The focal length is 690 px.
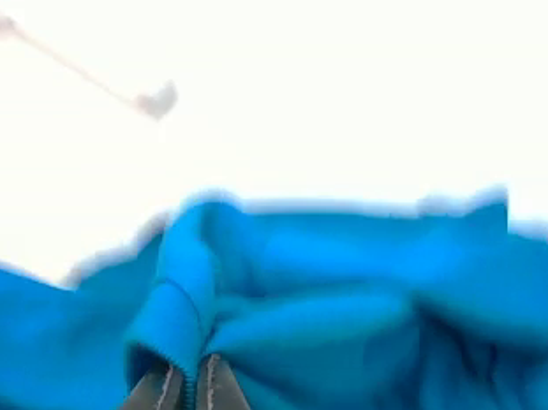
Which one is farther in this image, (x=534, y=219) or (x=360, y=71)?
(x=360, y=71)

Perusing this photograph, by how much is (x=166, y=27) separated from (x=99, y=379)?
40.7cm

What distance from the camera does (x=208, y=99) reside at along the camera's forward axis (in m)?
0.507

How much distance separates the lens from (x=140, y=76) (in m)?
0.525

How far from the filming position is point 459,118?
1.510 feet

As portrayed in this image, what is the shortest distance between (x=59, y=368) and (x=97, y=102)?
1.171 ft

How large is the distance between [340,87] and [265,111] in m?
0.054

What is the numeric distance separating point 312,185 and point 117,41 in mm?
215

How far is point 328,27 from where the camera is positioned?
20.54 inches

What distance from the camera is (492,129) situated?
45.2 cm

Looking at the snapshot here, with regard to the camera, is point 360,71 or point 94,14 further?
point 94,14

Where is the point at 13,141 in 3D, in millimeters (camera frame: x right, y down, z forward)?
(-198, -48, 521)

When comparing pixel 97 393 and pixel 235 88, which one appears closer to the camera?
pixel 97 393

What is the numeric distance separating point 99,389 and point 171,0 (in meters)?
0.435

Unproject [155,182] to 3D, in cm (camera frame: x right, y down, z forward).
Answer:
(-8.2, -1.5, 47.6)

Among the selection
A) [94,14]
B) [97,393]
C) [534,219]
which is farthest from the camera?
[94,14]

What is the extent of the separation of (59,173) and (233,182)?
0.133m

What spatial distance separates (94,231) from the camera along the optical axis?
46.4 cm

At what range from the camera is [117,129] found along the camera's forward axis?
50.7 centimetres

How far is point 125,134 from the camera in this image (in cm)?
50.4

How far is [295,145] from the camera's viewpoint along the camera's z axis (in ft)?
1.548

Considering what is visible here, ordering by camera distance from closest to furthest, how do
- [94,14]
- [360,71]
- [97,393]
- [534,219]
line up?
1. [97,393]
2. [534,219]
3. [360,71]
4. [94,14]

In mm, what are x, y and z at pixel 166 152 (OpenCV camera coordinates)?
(-76, -36, 489)
